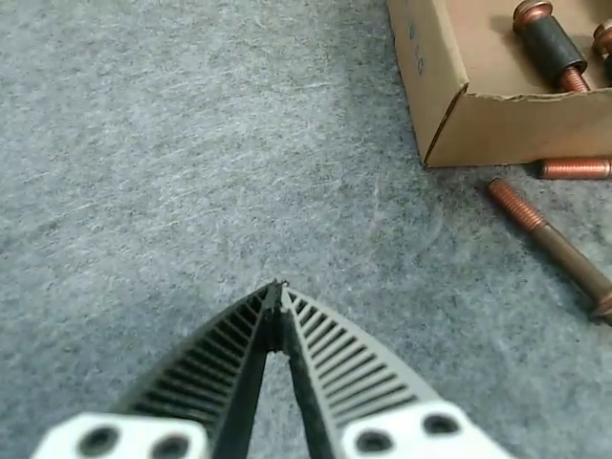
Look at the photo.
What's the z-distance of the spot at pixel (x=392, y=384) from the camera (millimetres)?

It's about 89 mm away.

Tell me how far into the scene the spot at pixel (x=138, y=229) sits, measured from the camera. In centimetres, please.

The spot at pixel (x=138, y=229) sits about 19.0 cm away.

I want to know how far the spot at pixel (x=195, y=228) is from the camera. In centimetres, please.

Its depth is about 19.0 cm.

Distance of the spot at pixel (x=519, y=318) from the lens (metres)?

It's about 0.173 m away.

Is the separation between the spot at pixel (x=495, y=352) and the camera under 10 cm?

No.

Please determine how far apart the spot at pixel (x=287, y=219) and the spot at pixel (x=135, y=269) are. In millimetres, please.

Roughly 68 mm in a straight line.

